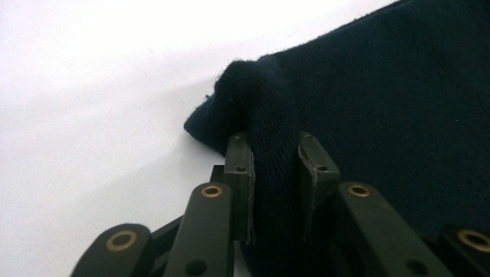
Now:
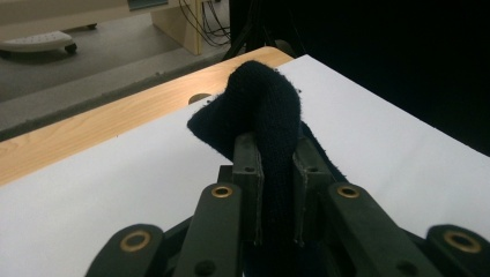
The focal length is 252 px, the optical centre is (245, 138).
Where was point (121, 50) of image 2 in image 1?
out of view
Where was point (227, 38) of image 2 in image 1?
out of view
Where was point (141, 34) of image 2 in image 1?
out of view
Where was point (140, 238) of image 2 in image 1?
on the gripper
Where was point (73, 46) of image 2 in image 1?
out of view
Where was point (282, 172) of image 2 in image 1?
on the gripper
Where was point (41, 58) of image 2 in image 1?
out of view
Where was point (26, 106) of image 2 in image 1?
out of view
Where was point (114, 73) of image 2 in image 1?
out of view
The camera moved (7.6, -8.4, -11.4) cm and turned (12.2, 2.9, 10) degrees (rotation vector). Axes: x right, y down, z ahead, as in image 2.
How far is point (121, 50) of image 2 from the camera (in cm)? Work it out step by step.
Same point in image 1: out of view, so can't triangulate
Depth by eye ≈ 161.4 cm
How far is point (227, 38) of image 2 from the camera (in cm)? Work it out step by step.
Same point in image 1: out of view, so can't triangulate
Depth by eye ≈ 177.9 cm
